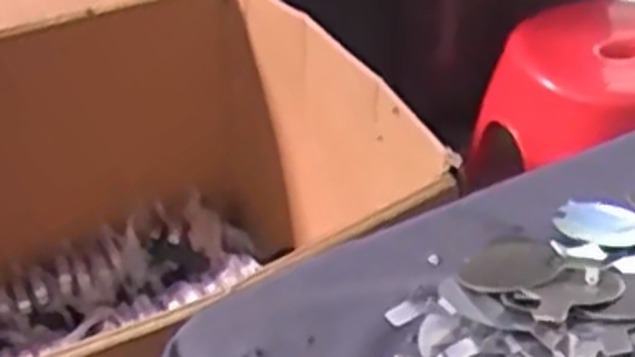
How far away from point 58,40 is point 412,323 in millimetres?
677

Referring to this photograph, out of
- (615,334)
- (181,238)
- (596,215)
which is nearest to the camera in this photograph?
(615,334)

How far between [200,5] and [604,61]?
20.41 inches

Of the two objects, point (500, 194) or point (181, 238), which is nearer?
point (500, 194)

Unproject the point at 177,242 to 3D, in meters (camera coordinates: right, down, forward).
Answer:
(-0.166, 0.076, 1.161)

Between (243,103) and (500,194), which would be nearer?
(500,194)

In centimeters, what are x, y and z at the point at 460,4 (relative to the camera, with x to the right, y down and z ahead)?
(18.8, -22.9, 126.5)

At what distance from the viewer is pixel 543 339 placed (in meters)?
0.452

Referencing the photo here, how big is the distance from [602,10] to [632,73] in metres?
0.103

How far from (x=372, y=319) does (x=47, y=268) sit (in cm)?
74.1

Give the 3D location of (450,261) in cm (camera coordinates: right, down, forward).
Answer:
(7.4, 4.6, 53.2)

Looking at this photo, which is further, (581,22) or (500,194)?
(581,22)

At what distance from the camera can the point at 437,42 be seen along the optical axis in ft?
4.249

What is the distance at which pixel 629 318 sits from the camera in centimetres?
45.5

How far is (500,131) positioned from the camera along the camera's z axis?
4.078 feet

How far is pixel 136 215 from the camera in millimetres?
1169

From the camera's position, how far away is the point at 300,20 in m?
1.036

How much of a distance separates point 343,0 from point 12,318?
0.554 meters

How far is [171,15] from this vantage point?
1.075 meters

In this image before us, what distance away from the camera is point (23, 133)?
1.101m

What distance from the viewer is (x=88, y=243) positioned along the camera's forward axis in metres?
1.198

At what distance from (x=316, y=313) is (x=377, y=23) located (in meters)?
0.812

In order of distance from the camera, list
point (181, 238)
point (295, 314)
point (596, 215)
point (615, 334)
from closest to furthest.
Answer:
1. point (615, 334)
2. point (295, 314)
3. point (596, 215)
4. point (181, 238)
